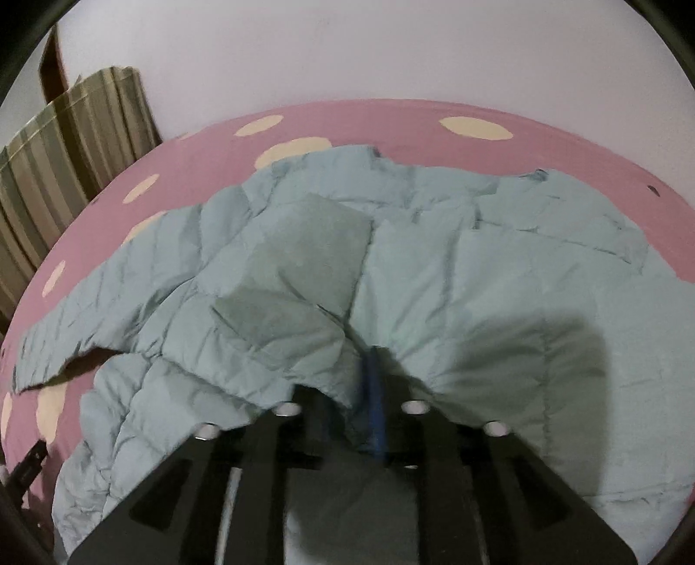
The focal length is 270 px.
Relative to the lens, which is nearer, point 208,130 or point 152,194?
point 152,194

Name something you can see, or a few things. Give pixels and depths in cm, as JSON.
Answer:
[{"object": "pink dotted bedspread", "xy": [391, 126], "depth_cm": 35.9}, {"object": "pale blue quilted jacket", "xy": [456, 278], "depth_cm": 13.6}]

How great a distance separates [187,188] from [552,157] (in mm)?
575

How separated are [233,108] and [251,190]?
0.596 m

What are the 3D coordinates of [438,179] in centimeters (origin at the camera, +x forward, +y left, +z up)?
(20.4, -7.1, 9.6)

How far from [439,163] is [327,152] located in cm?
13.1

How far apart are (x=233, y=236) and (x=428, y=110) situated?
435 mm

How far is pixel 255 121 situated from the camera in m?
0.523

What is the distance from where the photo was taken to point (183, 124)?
64.5cm

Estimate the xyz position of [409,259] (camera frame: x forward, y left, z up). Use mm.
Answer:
(145, -31, 19)

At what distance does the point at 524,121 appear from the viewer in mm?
358

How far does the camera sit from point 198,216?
211 mm

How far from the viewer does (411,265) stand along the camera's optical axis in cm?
14.3

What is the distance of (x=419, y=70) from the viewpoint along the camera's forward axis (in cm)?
37.0

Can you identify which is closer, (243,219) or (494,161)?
(243,219)

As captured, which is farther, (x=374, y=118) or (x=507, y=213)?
(x=374, y=118)

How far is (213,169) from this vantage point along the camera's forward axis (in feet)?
1.220

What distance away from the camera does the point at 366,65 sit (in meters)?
0.395
